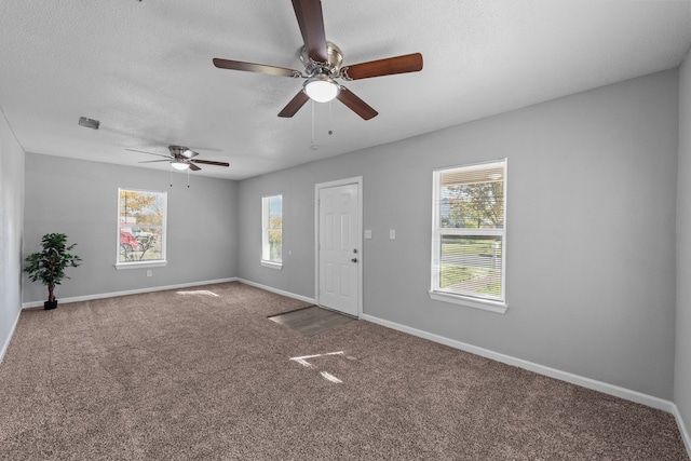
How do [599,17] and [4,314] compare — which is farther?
[4,314]

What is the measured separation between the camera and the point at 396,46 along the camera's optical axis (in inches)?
76.4

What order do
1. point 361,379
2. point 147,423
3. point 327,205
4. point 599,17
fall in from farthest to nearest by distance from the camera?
point 327,205 > point 361,379 > point 147,423 > point 599,17

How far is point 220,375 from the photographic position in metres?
2.68

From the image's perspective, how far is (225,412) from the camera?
2.14 m

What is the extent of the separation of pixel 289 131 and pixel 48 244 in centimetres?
430

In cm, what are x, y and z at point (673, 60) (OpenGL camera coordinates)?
(227, 118, -205)

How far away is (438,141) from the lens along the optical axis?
346cm

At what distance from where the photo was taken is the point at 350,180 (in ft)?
14.8

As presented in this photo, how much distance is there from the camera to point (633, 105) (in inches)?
90.0

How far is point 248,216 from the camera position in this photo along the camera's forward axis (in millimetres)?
6895

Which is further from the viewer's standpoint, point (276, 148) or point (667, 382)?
point (276, 148)

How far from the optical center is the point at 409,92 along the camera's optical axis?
255 centimetres

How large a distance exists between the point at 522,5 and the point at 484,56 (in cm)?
45

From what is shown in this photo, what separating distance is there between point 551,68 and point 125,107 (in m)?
3.70

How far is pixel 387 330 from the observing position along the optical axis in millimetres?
3873

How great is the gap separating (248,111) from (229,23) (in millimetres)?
1320

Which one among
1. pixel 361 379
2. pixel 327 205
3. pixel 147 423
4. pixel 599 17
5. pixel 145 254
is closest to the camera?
pixel 599 17

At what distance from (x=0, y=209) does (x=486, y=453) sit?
470 centimetres

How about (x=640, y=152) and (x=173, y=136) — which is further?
(x=173, y=136)

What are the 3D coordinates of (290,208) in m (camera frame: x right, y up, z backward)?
(-1.05, 0.41, -5.68)

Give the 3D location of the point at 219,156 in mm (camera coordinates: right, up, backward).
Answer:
(-2046, 1212, -4816)

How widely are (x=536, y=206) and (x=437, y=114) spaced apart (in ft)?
4.26
